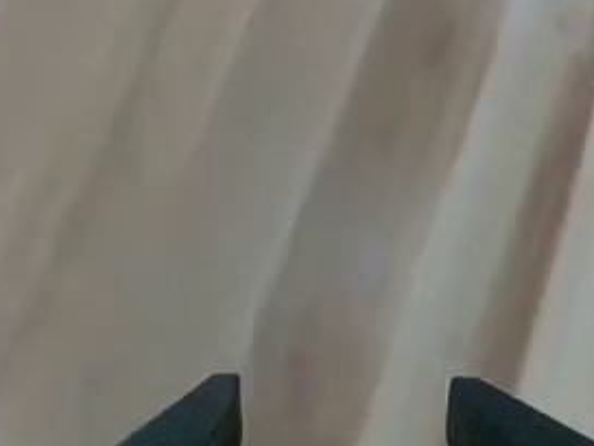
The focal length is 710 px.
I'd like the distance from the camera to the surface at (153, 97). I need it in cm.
~25.2 centimetres
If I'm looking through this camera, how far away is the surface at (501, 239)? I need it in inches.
~9.7 inches
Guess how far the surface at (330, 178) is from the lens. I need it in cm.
~24.8 centimetres
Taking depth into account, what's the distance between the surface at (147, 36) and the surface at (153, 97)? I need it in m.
~0.024 metres
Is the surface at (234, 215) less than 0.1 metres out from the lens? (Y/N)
N
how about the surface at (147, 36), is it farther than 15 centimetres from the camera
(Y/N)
Y
